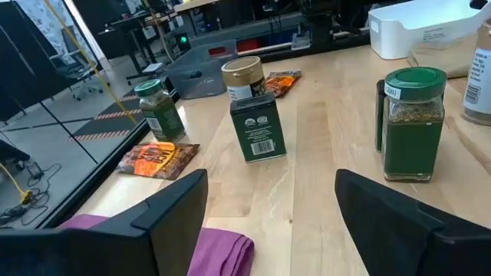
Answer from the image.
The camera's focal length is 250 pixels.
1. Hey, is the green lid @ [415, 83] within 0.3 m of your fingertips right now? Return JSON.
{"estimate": true}
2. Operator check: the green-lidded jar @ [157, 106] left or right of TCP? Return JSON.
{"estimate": "left"}
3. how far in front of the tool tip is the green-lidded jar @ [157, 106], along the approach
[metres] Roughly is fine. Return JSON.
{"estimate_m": 0.30}
